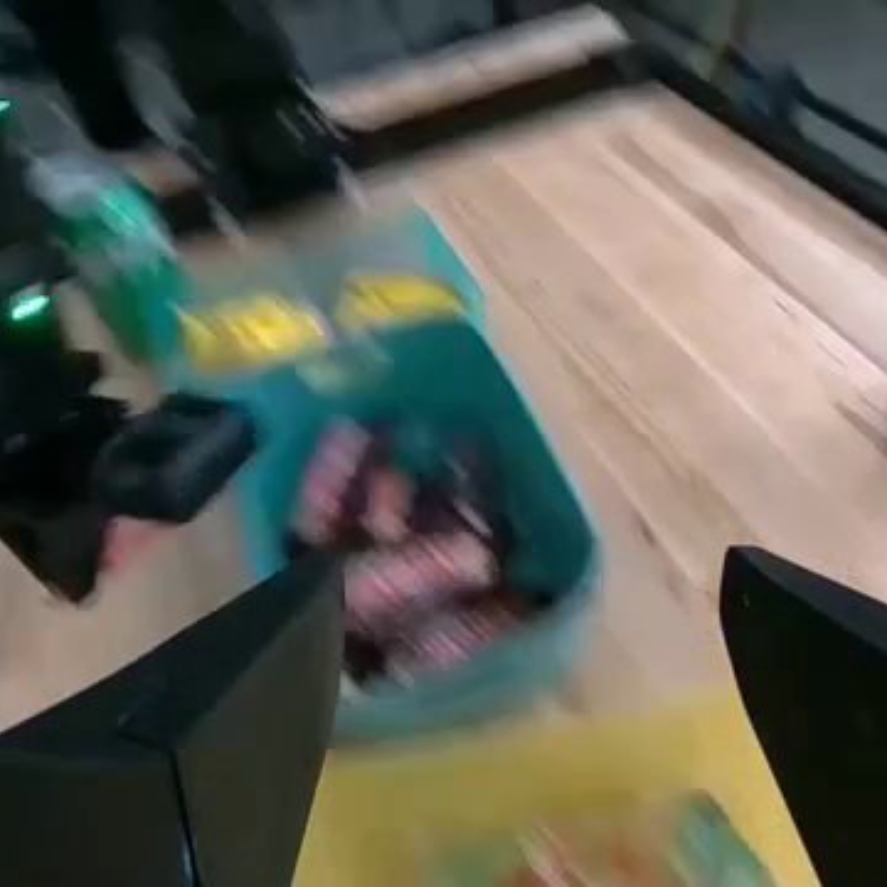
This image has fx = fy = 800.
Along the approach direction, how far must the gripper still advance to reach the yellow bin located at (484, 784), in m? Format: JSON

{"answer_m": 0.150}

